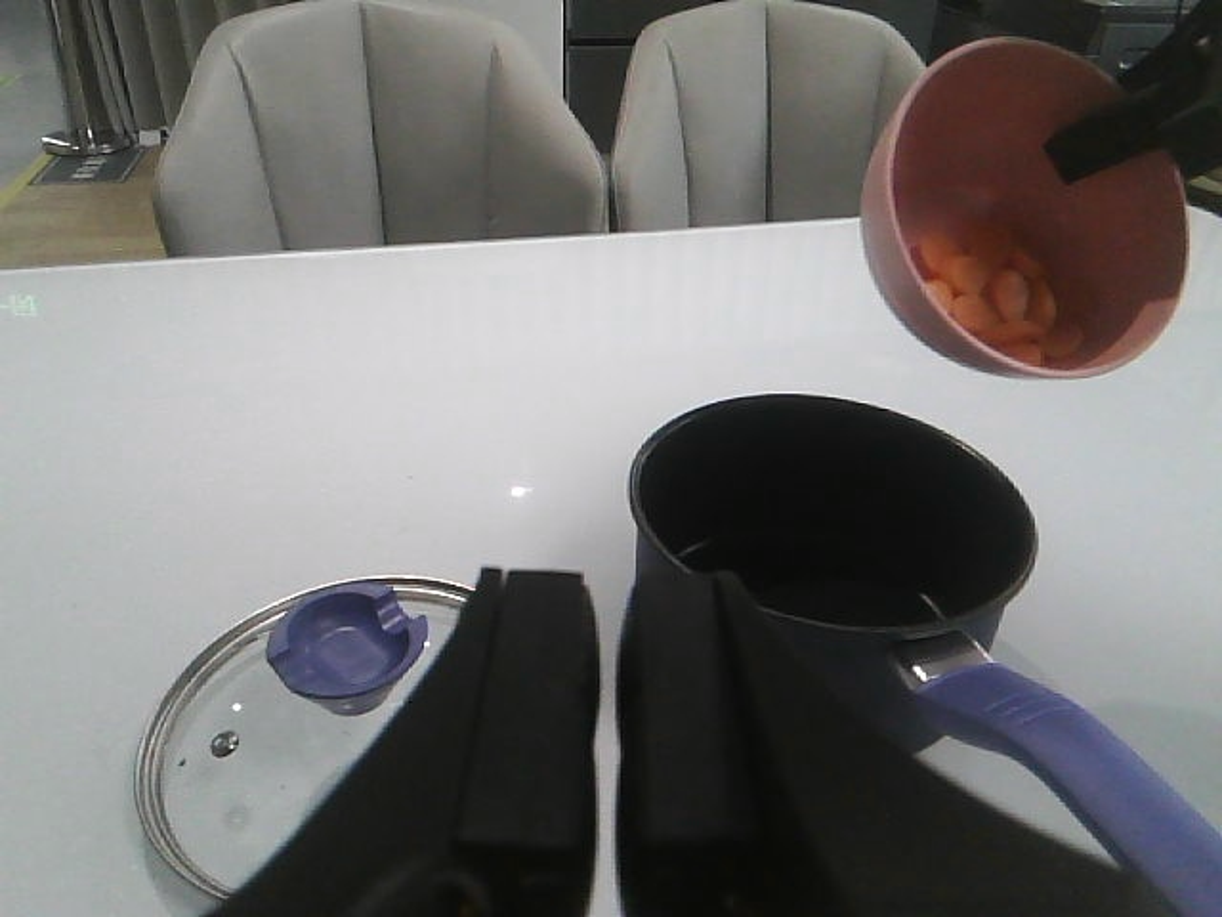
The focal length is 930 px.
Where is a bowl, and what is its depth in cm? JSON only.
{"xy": [965, 182], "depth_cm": 40.7}
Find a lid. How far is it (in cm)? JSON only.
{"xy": [270, 715], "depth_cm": 40.9}
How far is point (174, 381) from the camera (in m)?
0.656
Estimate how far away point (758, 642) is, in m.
0.092
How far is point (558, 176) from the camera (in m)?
1.085
